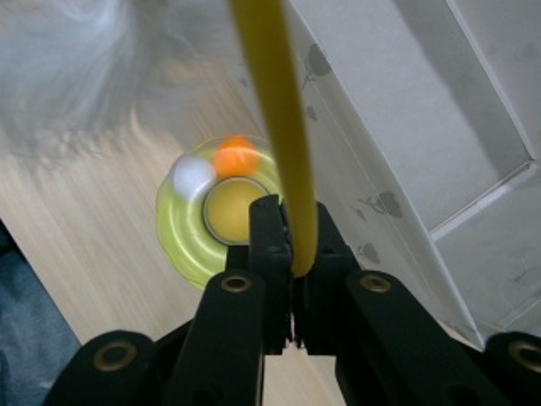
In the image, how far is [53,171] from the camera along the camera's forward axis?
361 millimetres

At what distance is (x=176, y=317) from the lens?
38.0 centimetres

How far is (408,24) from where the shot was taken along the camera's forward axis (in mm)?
428

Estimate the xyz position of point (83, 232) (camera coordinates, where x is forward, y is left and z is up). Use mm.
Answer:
(366, 192, -30)

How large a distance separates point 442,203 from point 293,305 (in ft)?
1.302

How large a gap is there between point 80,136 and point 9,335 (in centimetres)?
22.1

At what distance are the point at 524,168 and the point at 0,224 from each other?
2.039ft

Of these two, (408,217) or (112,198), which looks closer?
(408,217)

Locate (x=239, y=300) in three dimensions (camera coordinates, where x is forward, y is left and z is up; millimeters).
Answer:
(69, 6, -18)

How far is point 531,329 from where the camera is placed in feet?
0.792

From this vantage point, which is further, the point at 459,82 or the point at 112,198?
the point at 459,82

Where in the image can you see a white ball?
[191, 173]

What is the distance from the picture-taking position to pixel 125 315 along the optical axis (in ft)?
1.219

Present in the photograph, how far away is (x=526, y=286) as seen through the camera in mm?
279

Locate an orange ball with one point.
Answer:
(235, 156)

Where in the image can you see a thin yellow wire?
(278,102)

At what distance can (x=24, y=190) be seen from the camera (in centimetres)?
35.6

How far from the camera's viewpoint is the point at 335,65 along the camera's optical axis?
0.412m

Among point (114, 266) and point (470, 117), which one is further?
point (470, 117)
